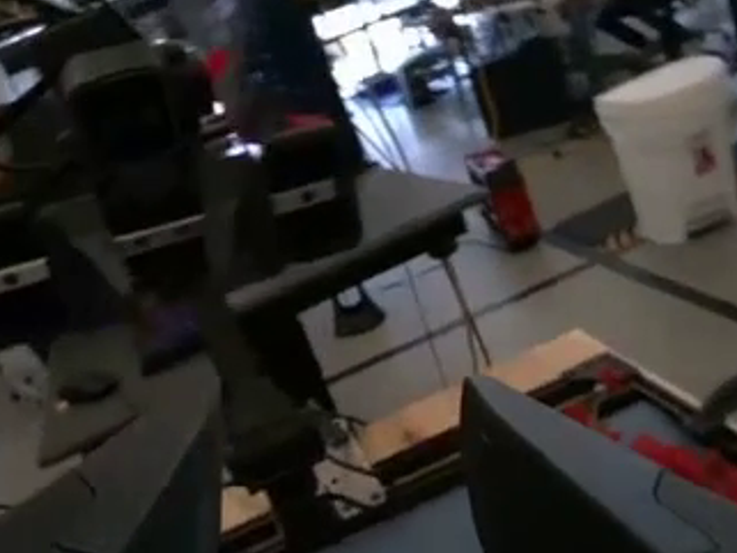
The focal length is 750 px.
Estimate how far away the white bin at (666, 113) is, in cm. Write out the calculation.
Actual size ≈ 62.9 cm
Edges: (654, 71), (708, 222)
Size in pixels = √((708 - 654)² + (222 - 71)²) = 160 px
Distance = focal length · actual size / size in pixels = 750 · 62.9 / 160 = 294.8 cm
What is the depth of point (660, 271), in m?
2.796
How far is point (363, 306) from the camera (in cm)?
341.1
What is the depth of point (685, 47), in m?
4.532
